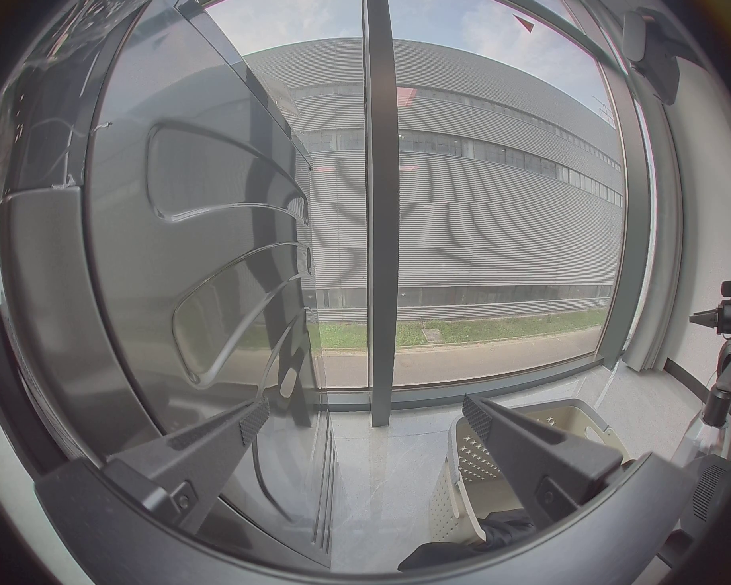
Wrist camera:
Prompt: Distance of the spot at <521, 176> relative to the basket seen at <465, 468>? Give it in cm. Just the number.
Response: 97.0

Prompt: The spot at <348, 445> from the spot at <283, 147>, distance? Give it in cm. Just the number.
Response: 82.1

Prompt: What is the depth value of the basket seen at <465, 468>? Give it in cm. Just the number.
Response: 40.5

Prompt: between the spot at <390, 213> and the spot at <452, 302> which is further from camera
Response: spot at <452, 302>

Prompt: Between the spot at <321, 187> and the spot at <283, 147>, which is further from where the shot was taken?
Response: spot at <321, 187>

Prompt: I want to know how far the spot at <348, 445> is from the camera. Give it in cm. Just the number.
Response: 62.0

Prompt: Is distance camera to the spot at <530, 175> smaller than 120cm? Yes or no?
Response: yes

